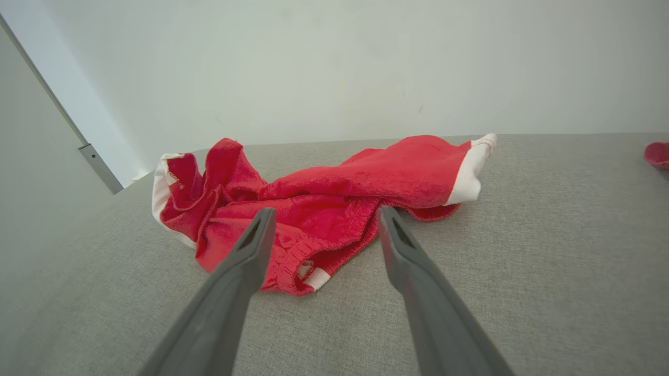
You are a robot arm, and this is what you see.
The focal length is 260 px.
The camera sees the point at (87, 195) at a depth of 1.004 metres.
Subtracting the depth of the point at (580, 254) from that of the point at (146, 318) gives 0.053 metres.
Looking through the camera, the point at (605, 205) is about 0.212 metres away.
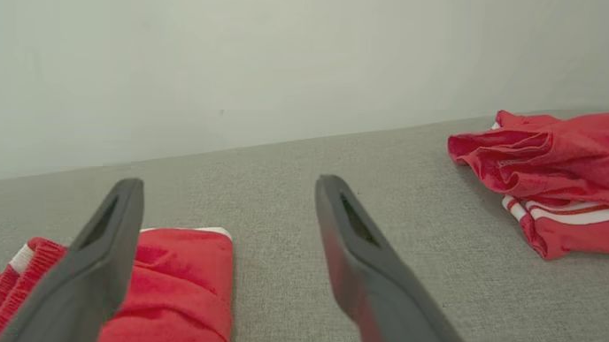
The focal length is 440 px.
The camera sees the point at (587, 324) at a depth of 0.242 metres.
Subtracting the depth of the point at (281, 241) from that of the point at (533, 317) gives -0.071 metres.
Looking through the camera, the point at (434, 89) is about 0.641 metres away.
